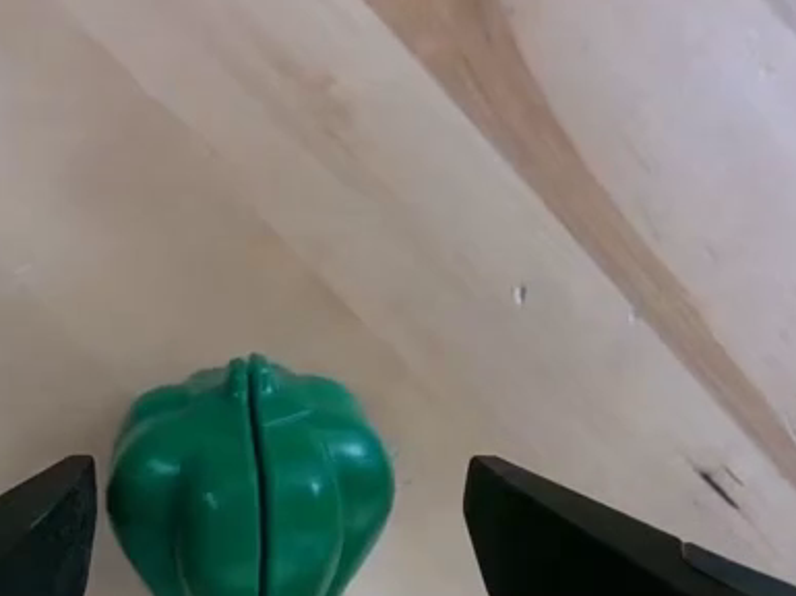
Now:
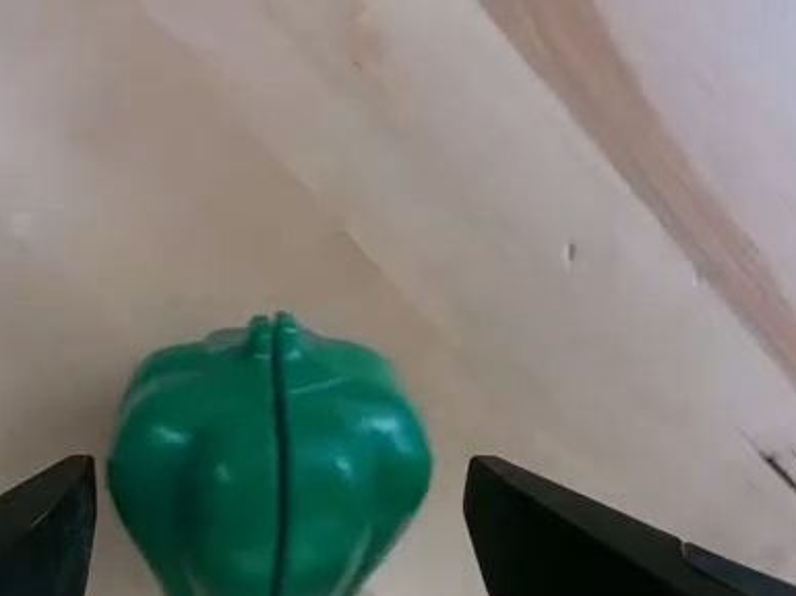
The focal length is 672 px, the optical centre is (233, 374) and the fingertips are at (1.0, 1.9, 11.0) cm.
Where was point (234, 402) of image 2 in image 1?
[217, 436]
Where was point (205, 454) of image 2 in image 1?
[194, 483]
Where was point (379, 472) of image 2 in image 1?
[347, 493]
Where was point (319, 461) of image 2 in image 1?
[294, 484]
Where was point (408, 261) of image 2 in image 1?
[375, 303]
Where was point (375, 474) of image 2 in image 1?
[344, 495]
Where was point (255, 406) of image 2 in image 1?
[235, 438]
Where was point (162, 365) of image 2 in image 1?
[151, 406]
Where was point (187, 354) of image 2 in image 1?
[173, 396]
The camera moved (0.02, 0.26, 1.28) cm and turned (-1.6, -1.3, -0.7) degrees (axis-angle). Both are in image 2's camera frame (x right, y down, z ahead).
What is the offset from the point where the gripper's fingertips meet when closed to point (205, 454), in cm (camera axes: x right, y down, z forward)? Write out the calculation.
In image 1: (194, 483)
Lens distortion: small
Corrected for the turn = (194, 483) rotated by (1.6, 1.3, 0.7) degrees = (208, 463)
Parallax in y = 463 - 454 = 9 px, too small to triangulate
Depth by eye ≈ 9.3 cm
Right of the camera = (x - centre x) × depth / focal length = (205 - 233) × 9.3 / 672 = -0.4 cm
Down from the camera = (y - centre y) × depth / focal length = (454 - 374) × 9.3 / 672 = 1.1 cm
Offset = (right, down, depth) - fingertips = (-0.4, 1.1, 9.3) - (1.0, 1.9, 11.0) = (-1.4, -0.8, -1.7) cm
Between the fingers? maybe
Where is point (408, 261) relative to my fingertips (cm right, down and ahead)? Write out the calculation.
In image 1: (375, 303)
Lens distortion: small
Corrected for the turn = (375, 303) rotated by (1.6, 1.3, 0.7) degrees = (392, 285)
Parallax in y = 285 - 261 = 24 px
Pixels from centre = 285 - 374 = -89 px
Depth = (focal length × move down - pixels from centre × move ahead) / parallax = (672 × 0.26 - (-89) × 1.28) / 24 = (174.72 - (-113.92)) / 24 = 288.64 / 24 = 12.0 cm
Right of the camera = (x - centre x) × depth / focal length = (408 - 233) × 12.0 / 672 = 3.1 cm
Down from the camera = (y - centre y) × depth / focal length = (261 - 374) × 12.0 / 672 = -2.0 cm
Offset = (right, down, depth) - fingertips = (3.1, -2.0, 12.0) - (1.0, 1.9, 11.0) = (2.1, -3.9, 1.0) cm
Between the fingers? no
